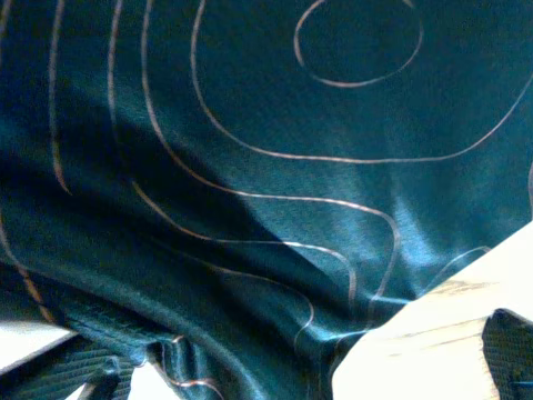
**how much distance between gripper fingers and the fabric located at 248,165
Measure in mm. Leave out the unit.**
46

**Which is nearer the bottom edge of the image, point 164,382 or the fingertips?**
point 164,382

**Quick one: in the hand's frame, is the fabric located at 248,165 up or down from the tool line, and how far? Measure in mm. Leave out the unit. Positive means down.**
-42

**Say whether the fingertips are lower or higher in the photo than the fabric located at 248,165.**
lower

